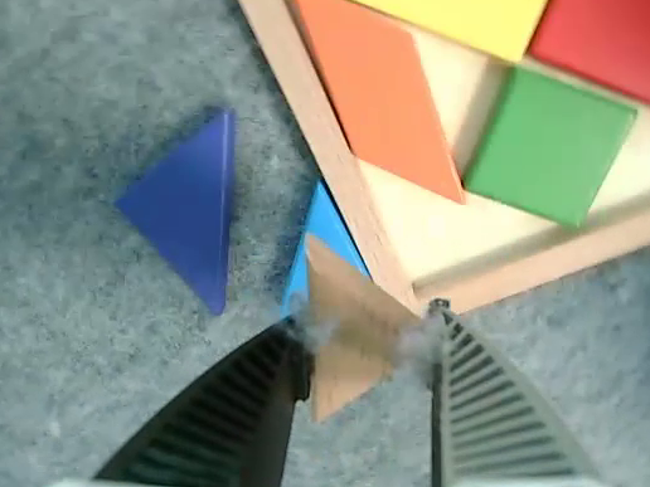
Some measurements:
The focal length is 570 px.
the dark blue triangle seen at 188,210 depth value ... 169 millimeters
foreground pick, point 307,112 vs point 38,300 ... point 307,112
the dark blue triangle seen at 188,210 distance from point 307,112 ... 46 millimeters
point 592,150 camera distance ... 151 millimeters
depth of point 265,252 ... 181 millimeters
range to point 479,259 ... 172 millimeters
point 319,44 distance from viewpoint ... 149 millimeters
